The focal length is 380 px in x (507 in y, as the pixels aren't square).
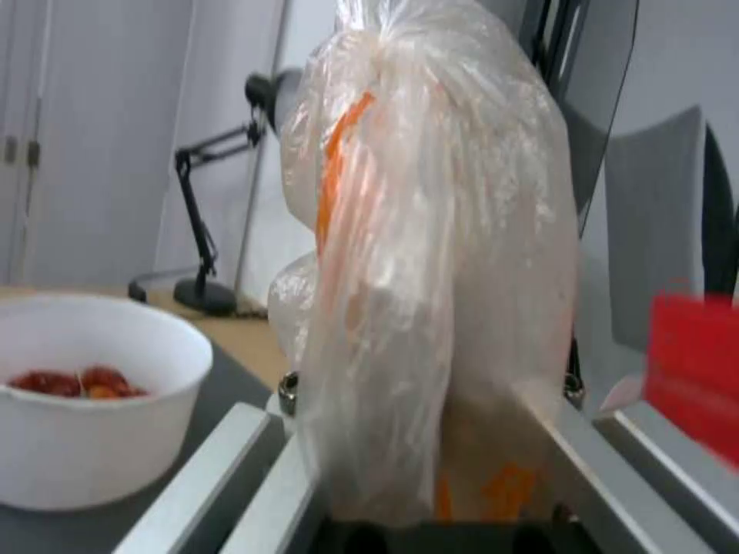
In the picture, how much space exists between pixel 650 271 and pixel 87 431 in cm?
175.7

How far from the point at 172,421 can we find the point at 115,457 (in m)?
0.05

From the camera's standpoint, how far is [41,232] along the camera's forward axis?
93.8 centimetres

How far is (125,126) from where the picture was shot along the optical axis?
1.07 meters

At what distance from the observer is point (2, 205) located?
865 mm

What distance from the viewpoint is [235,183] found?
1067mm

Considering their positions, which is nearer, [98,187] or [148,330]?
[148,330]

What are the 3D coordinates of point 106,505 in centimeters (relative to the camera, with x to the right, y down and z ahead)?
(-26.1, 16.9, 36.2)

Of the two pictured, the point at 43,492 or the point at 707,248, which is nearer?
the point at 43,492

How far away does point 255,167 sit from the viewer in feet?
3.46

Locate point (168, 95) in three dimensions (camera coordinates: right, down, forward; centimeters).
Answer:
(-64.4, -42.8, 116.9)

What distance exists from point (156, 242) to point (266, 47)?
0.61 metres

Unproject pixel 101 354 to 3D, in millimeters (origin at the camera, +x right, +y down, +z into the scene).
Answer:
(-356, 77, 485)

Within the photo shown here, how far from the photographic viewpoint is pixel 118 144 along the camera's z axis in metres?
1.07

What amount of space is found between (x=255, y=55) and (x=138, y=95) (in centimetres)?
37.0

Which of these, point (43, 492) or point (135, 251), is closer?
point (43, 492)

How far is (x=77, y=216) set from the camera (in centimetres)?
100.6

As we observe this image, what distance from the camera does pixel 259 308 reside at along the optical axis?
0.98 meters

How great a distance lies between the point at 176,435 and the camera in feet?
1.33

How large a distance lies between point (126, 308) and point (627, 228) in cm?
173.5

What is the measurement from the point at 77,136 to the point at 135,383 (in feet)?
2.52

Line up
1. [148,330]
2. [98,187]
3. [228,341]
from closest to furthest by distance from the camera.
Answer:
1. [148,330]
2. [228,341]
3. [98,187]

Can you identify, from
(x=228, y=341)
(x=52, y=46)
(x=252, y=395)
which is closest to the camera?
(x=252, y=395)
